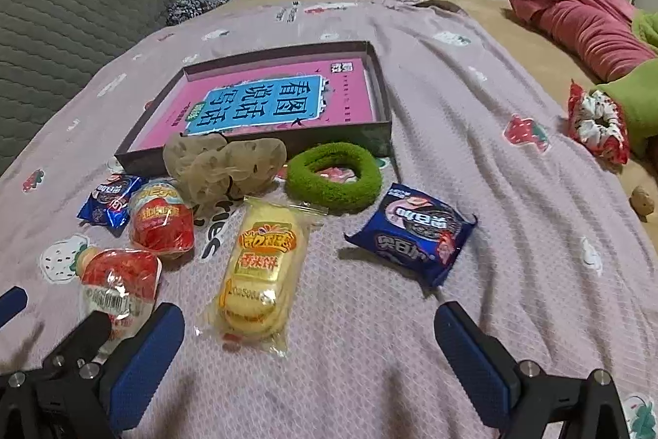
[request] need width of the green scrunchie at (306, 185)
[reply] 7.3 cm.
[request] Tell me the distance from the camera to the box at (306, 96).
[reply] 35.1 cm.
